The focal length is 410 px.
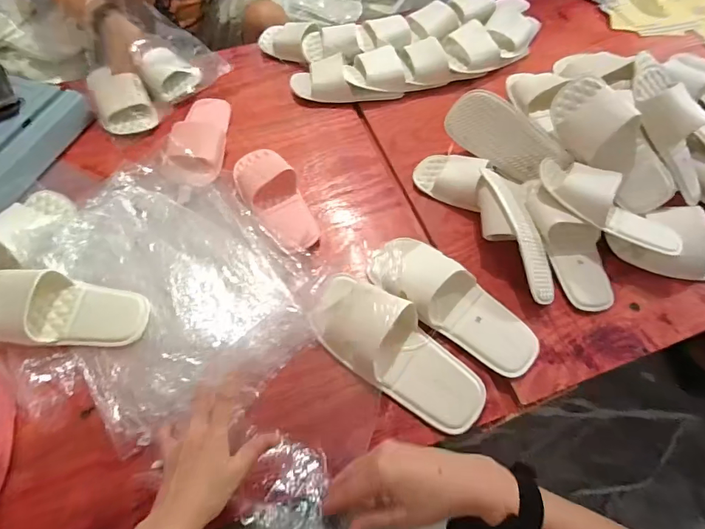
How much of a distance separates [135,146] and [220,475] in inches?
23.55

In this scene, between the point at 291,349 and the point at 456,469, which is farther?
the point at 291,349

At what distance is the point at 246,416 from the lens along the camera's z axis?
532 mm

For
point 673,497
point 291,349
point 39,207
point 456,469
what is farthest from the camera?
point 673,497

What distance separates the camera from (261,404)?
1.788 feet

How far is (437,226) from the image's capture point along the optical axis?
2.226 ft

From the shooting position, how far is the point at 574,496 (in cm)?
98.0

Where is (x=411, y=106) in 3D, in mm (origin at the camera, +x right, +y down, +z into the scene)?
(121, -322, 826)

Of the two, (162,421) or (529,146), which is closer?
(162,421)

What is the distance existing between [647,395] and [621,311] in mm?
619

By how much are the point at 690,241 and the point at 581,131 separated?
0.228 meters

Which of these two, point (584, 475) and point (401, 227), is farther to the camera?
point (584, 475)

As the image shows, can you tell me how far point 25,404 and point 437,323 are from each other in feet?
1.839

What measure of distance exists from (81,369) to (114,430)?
107 millimetres

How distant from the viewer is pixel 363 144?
76.8 cm

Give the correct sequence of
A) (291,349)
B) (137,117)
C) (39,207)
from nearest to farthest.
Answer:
(291,349) → (39,207) → (137,117)

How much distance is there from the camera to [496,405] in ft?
1.795

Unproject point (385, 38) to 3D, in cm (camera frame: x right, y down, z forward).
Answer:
(6.7, -45.6, 81.7)

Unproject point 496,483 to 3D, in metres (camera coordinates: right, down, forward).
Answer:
(0.127, 0.193, 0.357)

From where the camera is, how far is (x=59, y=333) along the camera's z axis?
1.861ft

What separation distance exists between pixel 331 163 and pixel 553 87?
0.406 meters

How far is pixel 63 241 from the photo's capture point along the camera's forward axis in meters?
0.625

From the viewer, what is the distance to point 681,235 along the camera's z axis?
0.614 m
